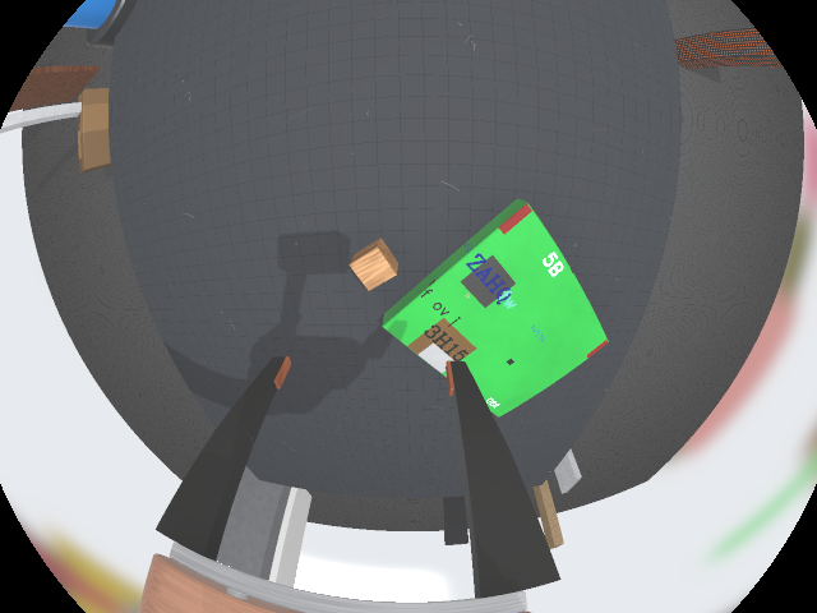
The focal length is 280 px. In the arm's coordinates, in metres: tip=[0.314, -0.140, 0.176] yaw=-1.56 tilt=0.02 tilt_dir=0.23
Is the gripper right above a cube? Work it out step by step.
Cube: at (374, 264)
Spot straight below the gripper: (384, 274)
Gap right in the image ≈ -0.004 m
Gap up in the image ≈ 0.016 m
Image right, in the arm's axes = (cos(yaw), sin(yaw)) = (cos(-1.56), sin(-1.56)) = (0.011, -1.000)
Image up, in the arm's axes = (-sin(yaw), cos(yaw)) = (1.000, 0.011)
Move = gap right × image right + gap up × image up = -0.004 × (0.011, -1.000) + 0.016 × (1.000, 0.011) = (0.016, 0.004) m
New position = tip + move = (0.314, -0.140) + (0.016, 0.004) = (0.330, -0.136) m
Distance to move = √(0.016² + 0.004²) = 0.016 m
Lined up (within 0.02 m)? 0.016 < 0.02, so yes
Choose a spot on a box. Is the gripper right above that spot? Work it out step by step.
Box: at (502, 312)
Spot straight below the gripper: (384, 274)
Gap right in the image ≈ 0.087 m
Gap up in the image ≈ -0.020 m
Image right, in the arm's axes = (cos(yaw), sin(yaw)) = (cos(-1.56), sin(-1.56)) = (0.011, -1.000)
Image up, in the arm's axes = (-sin(yaw), cos(yaw)) = (1.000, 0.011)
Move = gap right × image right + gap up × image up = 0.087 × (0.011, -1.000) + (-0.020) × (1.000, 0.011) = (-0.019, -0.087) m
New position = tip + move = (0.314, -0.140) + (-0.019, -0.087) = (0.295, -0.227) m
Distance to move = √((-0.019)² + (-0.087)²) = 0.089 m
Lined up (within 0.02 m)? 0.089 ≥ 0.02, so no
